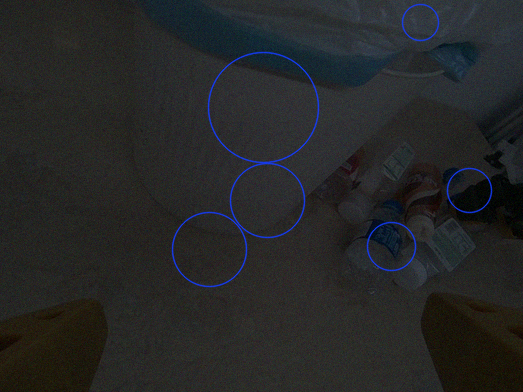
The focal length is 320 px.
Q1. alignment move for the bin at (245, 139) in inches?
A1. 0.4 inches to the left, then 0.3 inches up.

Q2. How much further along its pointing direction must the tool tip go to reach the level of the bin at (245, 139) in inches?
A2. 5.8 inches.

